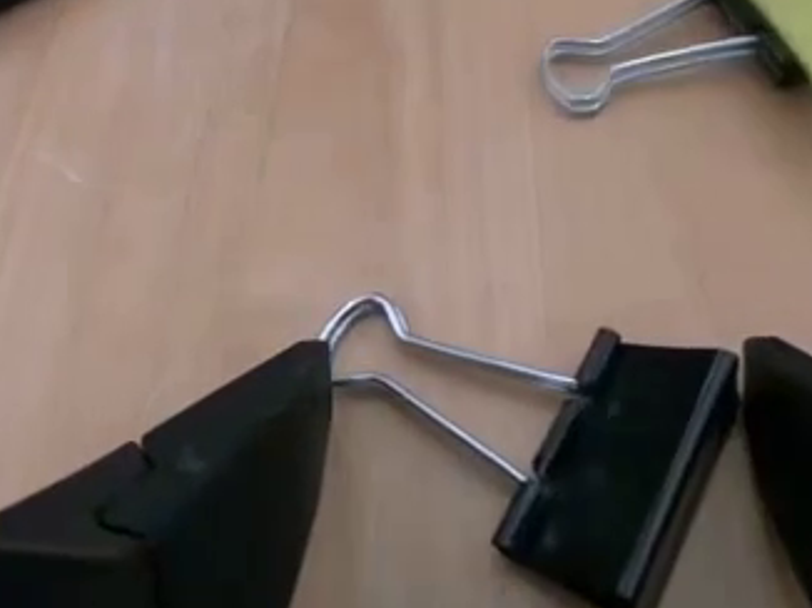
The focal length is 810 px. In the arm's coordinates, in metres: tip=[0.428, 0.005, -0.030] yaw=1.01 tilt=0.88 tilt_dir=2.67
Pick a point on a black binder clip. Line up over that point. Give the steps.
Black binder clip: at (613, 469)
Spot straight below the gripper: (533, 373)
Gap right in the image: about 0.008 m
Gap up in the image: about -0.019 m
Image right, in the arm's axes = (cos(yaw), sin(yaw)) = (cos(1.01), sin(1.01)) = (0.532, 0.847)
Image up, in the arm's axes = (-sin(yaw), cos(yaw)) = (-0.847, 0.532)
Move = gap right * image right + gap up * image up = 0.008 * (0.532, 0.847) + (-0.019) * (-0.847, 0.532) = (0.020, -0.003) m
New position = tip + move = (0.428, 0.005) + (0.020, -0.003) = (0.448, 0.002) m
Distance to move = sqrt(0.020^2 + (-0.003)^2) = 0.02022 m
Lined up before moving (within 0.02 m)? 0.02022 >= 0.02, so no
